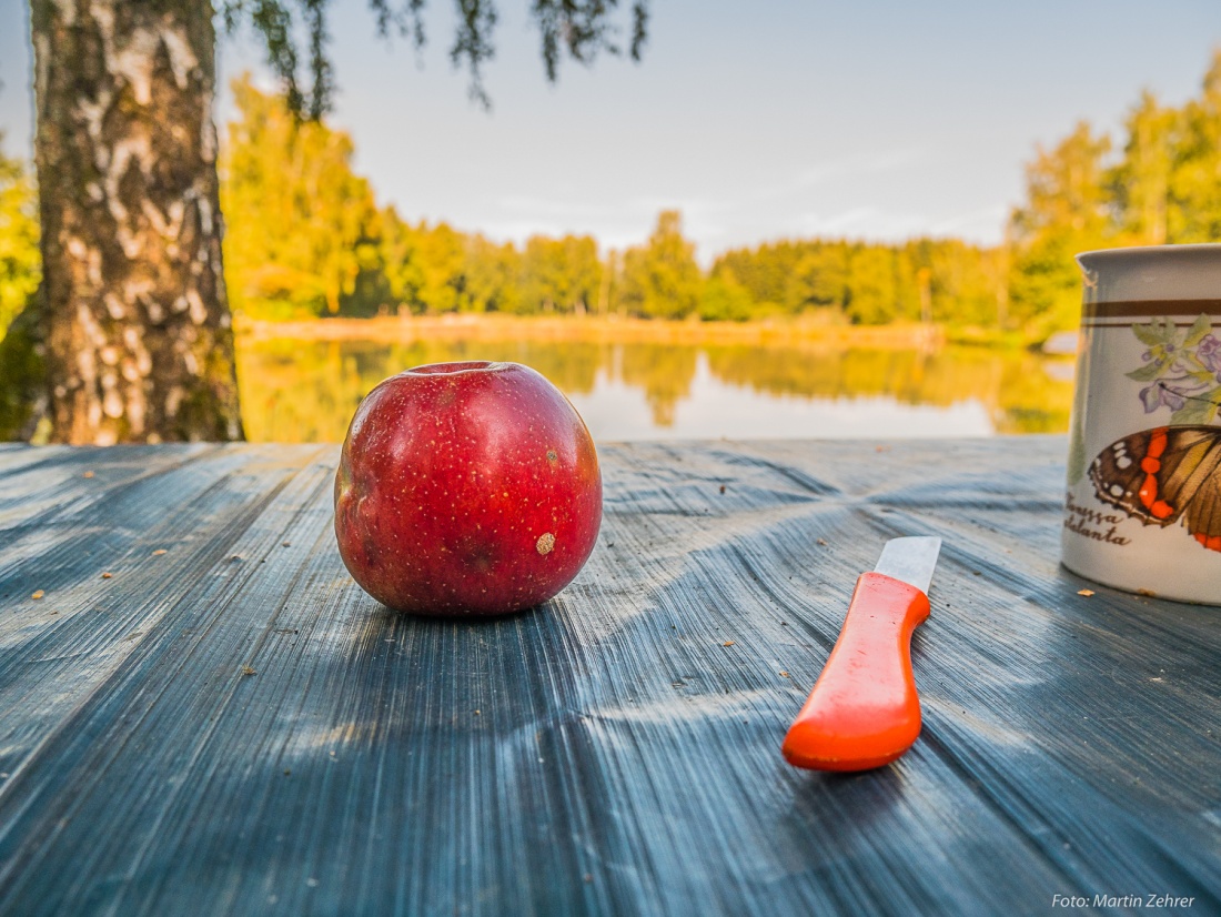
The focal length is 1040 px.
Q1. Give me the direct distance from the knife @ 869,669 to the point at 501,404. I need it in millimeters. Roughly is fine.
A1. 124 mm

Q2. Need depth of the red apple @ 466,490 from the camera. I need it in millimeters. Roughly is fine.
A2. 292 mm

Q3. For this image, determine the depth of the knife @ 869,669. I need it in millimeters. Roughly is fine.
A3. 270 mm

Q4. I want to know how far the red apple @ 466,490 is from the point at 377,575. I need it in millimeters. Roughly is fine.
A4. 35 mm

Q5. How far is the point at 753,776 to the point at 471,493 (millimeters)? Roughly is fine.
A5. 107 mm

Q6. What's the depth of the point at 501,404 in this frame (millimeters)? Roughly is fine.
A6. 296 mm

